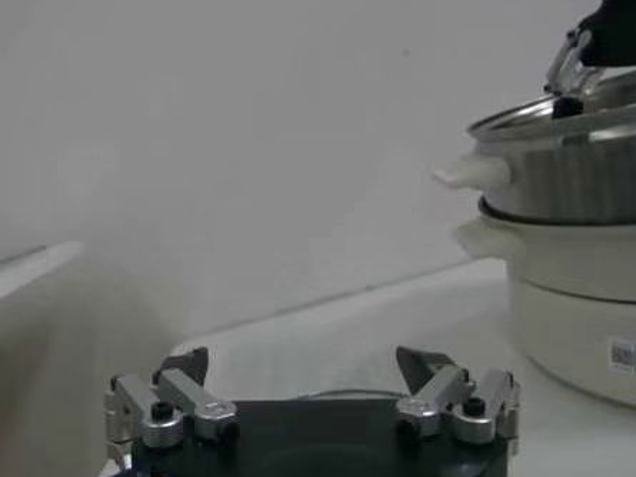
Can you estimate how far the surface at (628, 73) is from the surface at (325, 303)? Approximately 0.465 metres
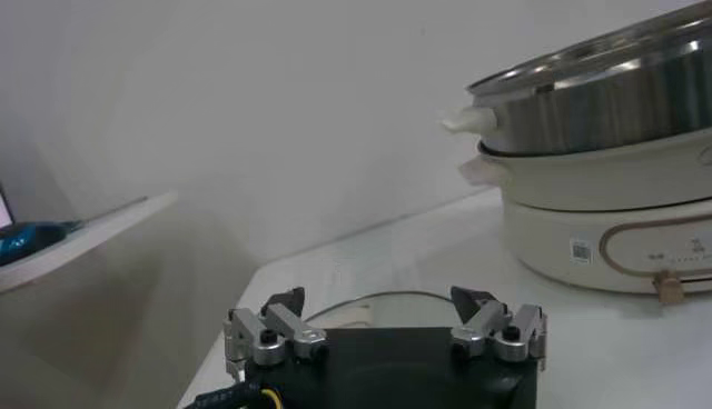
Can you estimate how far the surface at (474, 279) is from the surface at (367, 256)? Approximately 0.215 metres
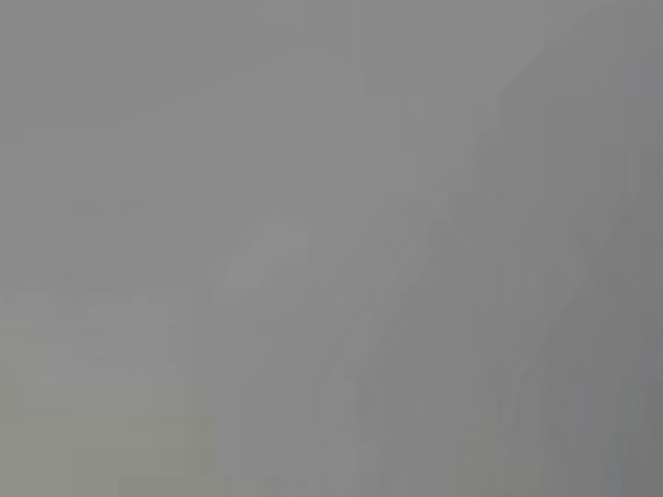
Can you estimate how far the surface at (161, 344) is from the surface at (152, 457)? Approximately 0.073 metres
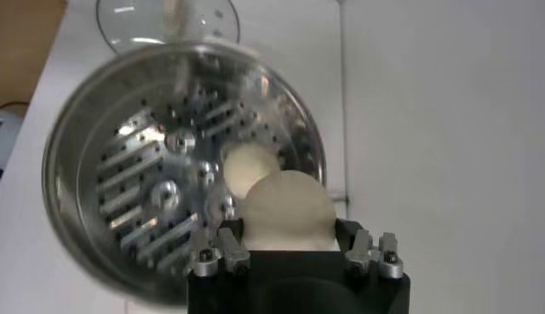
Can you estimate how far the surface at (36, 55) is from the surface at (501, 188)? Approximately 1.522 metres
